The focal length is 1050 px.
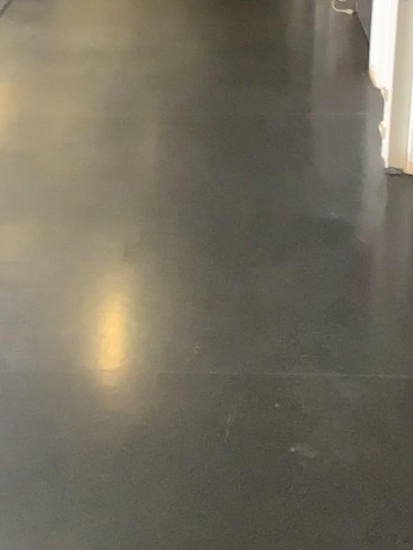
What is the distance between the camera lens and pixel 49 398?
2.63 meters

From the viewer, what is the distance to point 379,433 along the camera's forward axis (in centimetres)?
250

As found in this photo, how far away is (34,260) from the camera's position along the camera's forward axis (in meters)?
3.26

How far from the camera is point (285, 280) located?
3.13 meters

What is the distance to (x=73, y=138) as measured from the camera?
413 centimetres

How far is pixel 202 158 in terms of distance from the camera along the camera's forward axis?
12.9 feet

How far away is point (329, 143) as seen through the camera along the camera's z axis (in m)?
4.05

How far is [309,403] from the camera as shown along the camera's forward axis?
260 centimetres
